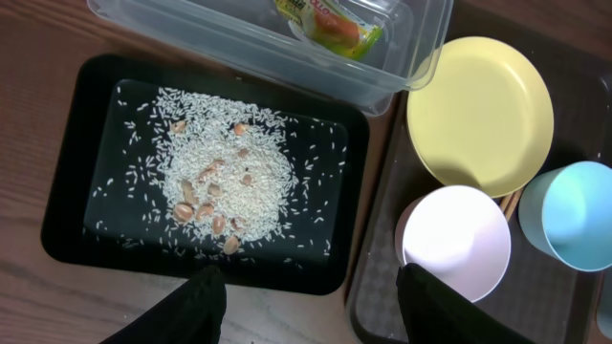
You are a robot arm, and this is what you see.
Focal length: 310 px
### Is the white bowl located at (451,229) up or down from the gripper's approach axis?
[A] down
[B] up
[A] down

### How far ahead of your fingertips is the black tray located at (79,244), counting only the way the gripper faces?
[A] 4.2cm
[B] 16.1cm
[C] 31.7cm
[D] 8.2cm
[B] 16.1cm

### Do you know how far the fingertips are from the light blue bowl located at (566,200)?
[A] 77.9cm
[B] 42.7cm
[B] 42.7cm

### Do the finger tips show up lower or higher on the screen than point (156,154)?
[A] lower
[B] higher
[A] lower

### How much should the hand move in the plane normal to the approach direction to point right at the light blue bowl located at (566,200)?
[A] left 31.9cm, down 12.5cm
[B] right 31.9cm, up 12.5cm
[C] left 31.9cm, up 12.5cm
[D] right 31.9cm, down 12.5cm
[D] right 31.9cm, down 12.5cm

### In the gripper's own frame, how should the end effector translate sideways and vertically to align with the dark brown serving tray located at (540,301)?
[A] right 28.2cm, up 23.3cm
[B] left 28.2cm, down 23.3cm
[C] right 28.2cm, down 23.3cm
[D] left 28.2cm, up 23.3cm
[C] right 28.2cm, down 23.3cm

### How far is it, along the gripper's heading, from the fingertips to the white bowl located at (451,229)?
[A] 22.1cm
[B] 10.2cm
[A] 22.1cm

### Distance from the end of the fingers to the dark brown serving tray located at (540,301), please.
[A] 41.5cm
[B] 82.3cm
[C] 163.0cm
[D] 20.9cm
[A] 41.5cm

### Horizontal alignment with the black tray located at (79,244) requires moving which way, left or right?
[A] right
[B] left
[B] left

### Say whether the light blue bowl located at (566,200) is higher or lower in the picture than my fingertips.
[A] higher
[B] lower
[A] higher

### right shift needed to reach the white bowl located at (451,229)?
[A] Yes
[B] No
[A] Yes

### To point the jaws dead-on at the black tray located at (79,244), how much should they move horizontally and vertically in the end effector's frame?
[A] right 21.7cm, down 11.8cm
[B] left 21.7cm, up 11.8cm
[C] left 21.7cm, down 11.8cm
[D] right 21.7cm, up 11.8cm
[C] left 21.7cm, down 11.8cm

